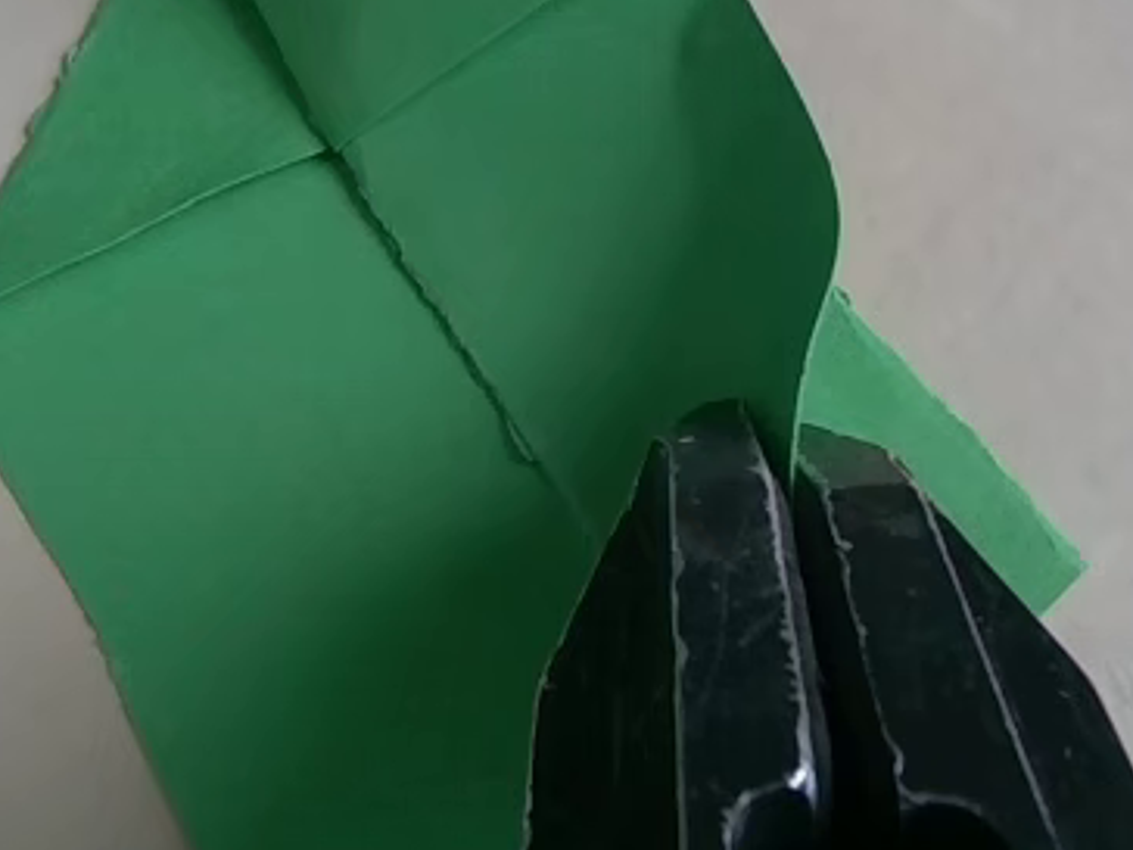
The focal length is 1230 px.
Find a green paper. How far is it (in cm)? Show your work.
Pixel: (421, 185)
Endpoints: (36, 521), (787, 78)
Apparent size = √((787 - 36)² + (521 - 78)²) = 872 px
Actual size ≈ 7.8 cm
Distance from the camera = focal length × actual size / apparent size = 1230 × 7.8 / 872 = 11.0 cm
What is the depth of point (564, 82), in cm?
11.9
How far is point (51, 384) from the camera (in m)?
0.108
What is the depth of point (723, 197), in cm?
11.5
